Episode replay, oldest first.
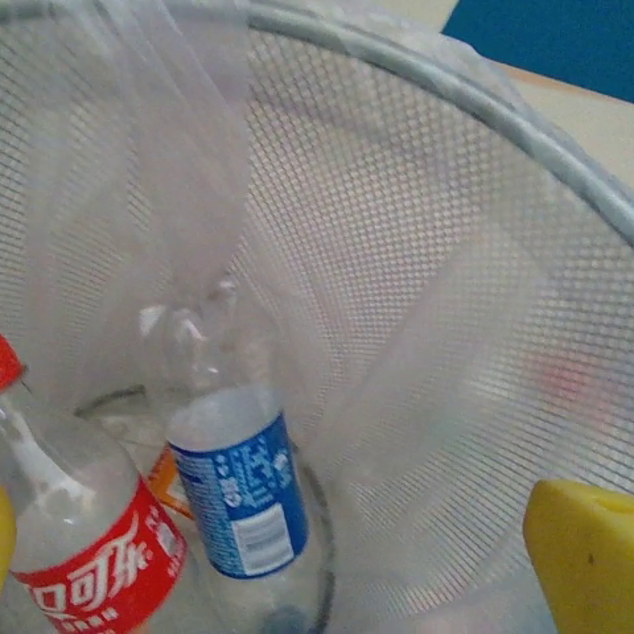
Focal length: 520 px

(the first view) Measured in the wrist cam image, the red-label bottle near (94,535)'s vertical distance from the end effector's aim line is 3.5 inches down.
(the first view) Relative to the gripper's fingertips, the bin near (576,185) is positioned 3.4 inches to the right, 1.7 inches up and 3.1 inches forward.
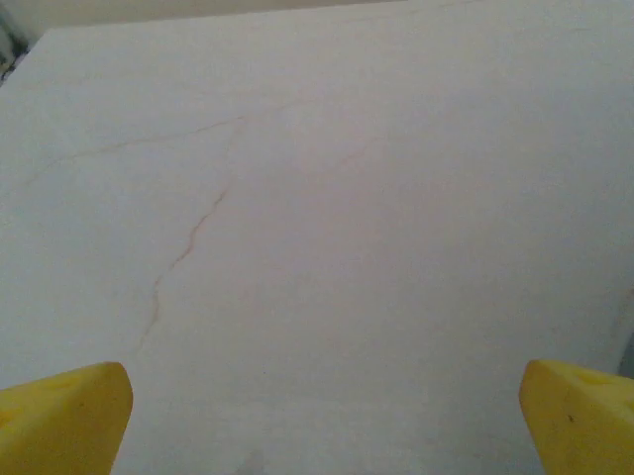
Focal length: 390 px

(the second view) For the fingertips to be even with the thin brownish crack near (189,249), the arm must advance 4.5 inches.
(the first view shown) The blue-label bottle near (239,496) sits 5.9 inches from the gripper's fingertips.
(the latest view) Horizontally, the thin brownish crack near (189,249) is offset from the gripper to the left.
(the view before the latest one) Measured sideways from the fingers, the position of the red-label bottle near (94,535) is 2.6 inches to the left.
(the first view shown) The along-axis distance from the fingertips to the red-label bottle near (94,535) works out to 2.8 inches.
